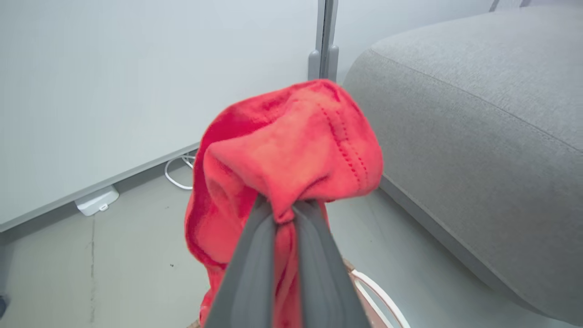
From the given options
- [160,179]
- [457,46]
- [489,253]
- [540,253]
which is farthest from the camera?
[160,179]

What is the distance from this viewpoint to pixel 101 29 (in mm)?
394

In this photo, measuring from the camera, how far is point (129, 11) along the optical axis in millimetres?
402

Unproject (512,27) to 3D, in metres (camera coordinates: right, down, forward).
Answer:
(0.442, -0.259, 0.426)

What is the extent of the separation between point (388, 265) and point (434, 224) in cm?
13.4

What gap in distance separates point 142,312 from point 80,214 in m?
0.357

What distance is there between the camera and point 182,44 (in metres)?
0.485

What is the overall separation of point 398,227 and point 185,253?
50.6 centimetres

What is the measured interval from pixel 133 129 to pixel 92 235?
292 millimetres

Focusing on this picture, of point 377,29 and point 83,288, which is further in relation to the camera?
point 377,29

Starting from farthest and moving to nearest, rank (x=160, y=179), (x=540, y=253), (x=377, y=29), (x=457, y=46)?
(x=377, y=29)
(x=160, y=179)
(x=457, y=46)
(x=540, y=253)

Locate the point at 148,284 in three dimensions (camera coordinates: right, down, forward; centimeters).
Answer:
(-30.5, 27.3, 45.8)

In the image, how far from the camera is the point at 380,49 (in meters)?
0.448

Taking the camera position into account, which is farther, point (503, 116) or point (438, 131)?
point (438, 131)

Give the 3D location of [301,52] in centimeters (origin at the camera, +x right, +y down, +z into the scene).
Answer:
(2.6, -31.3, 67.2)

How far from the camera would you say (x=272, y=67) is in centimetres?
64.6

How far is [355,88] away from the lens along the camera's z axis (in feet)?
1.598

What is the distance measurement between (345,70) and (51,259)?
1.016m

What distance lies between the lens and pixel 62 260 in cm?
49.2

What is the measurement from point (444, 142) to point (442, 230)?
18.1 cm

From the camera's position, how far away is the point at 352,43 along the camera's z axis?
76.6cm

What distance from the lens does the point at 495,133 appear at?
29.3 cm

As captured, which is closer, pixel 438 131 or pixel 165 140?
pixel 438 131
